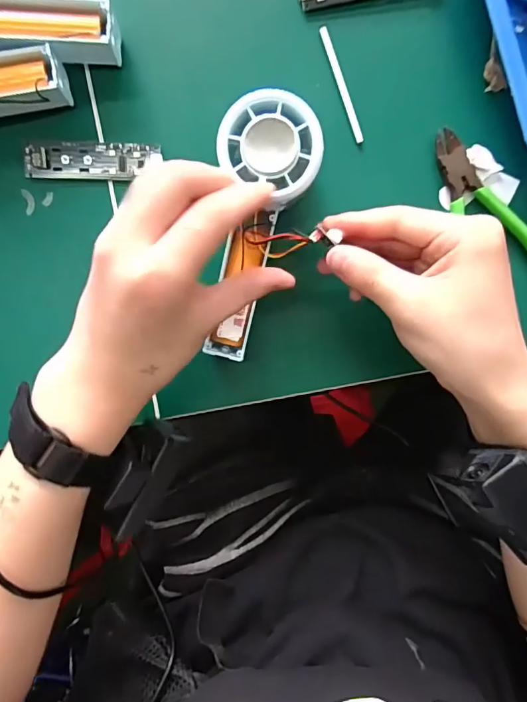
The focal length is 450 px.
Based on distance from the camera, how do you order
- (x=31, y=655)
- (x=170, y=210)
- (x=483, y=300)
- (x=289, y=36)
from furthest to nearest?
(x=289, y=36) → (x=31, y=655) → (x=483, y=300) → (x=170, y=210)

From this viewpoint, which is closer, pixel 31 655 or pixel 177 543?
pixel 31 655

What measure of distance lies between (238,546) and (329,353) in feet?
0.57

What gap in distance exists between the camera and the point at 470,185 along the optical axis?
0.962 feet

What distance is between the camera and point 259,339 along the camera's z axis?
0.998ft

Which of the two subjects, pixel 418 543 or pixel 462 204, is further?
pixel 418 543

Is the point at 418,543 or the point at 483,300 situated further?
the point at 418,543

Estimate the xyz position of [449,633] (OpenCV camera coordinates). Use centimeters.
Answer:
(13.3, 20.3, 32.4)

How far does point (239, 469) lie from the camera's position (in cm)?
37.6

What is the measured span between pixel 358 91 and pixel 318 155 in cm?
8.6

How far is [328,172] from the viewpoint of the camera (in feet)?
1.00

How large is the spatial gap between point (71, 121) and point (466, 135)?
26.4 centimetres

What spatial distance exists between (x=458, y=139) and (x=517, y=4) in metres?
0.09

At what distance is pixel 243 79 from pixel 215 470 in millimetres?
293

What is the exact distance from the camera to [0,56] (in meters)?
0.27

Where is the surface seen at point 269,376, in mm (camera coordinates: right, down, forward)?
(4, 17, 307)

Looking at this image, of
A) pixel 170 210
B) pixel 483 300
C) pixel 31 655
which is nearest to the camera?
pixel 170 210

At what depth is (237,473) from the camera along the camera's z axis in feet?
1.23

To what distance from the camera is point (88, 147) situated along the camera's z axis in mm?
304

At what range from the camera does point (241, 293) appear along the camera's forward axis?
23.9 cm

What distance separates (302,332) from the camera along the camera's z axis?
0.30 meters

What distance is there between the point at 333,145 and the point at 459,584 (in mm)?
326

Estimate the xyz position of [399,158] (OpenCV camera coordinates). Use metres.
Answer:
(0.091, -0.128, 0.302)
